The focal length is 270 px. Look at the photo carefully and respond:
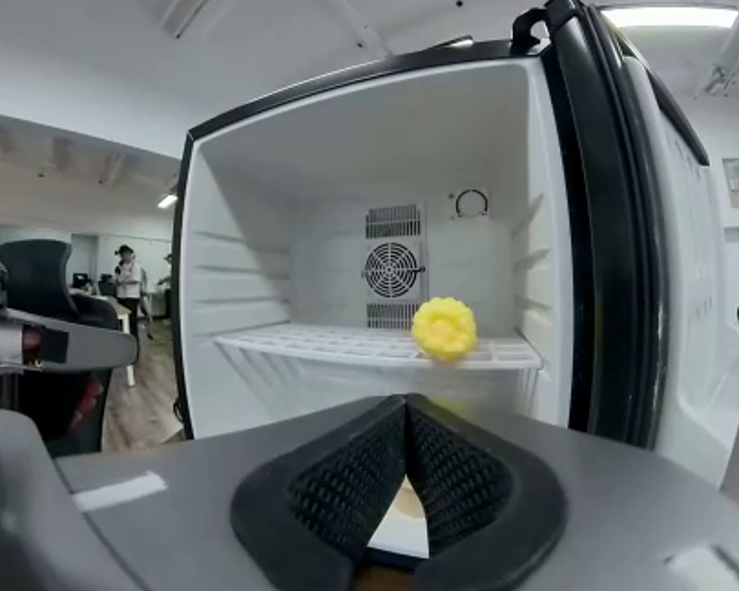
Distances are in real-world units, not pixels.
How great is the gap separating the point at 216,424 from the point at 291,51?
11.052ft

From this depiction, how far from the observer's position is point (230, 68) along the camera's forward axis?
2.31 metres

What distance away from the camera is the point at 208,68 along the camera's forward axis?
2157mm

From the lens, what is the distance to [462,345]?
19.9 centimetres

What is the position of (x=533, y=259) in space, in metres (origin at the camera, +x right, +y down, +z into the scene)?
(0.142, -0.028, 0.213)

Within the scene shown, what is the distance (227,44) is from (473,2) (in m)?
2.48

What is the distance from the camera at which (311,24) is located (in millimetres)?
1884

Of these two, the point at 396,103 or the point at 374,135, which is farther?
the point at 374,135

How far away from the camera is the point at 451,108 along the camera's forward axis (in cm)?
21.4

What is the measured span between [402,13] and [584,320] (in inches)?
117.52

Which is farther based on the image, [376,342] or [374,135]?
[376,342]

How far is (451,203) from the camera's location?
375 millimetres

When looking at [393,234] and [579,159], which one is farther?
[393,234]

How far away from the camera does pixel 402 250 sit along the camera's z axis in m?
0.41

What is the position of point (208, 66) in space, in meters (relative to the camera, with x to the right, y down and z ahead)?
(-1.800, -2.311, 2.147)

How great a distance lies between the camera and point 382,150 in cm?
30.7

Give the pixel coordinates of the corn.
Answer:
(442,327)

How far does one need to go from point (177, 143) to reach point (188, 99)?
0.49 meters
